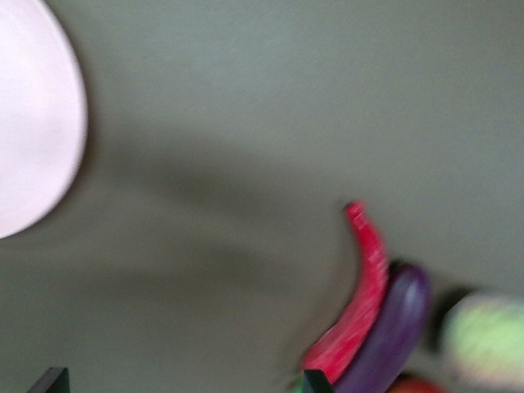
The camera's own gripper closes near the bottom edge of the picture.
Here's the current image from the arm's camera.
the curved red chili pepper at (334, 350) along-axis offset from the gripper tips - 15.5 centimeters
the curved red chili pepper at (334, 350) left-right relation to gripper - right
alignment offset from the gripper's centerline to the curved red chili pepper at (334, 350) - right 11.1 centimeters; down 5.2 centimeters
